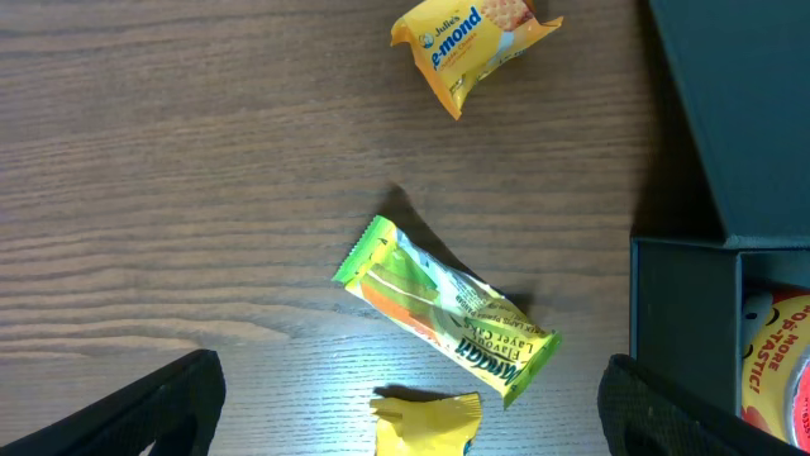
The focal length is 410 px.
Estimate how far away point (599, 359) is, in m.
0.240
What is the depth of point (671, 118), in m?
0.232
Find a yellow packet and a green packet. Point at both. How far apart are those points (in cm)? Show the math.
Yellow packet: at (423, 428), depth ≈ 22.7 cm
Green packet: at (437, 302), depth ≈ 22.3 cm
Offset across the image ≈ 7.2 cm
Depth offset = 22.7 - 22.3 = 0.4 cm
Total distance = √(offset across the image² + depth offset²) = √(7.2² + 0.4²) = 7.2 cm
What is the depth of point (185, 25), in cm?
25.0
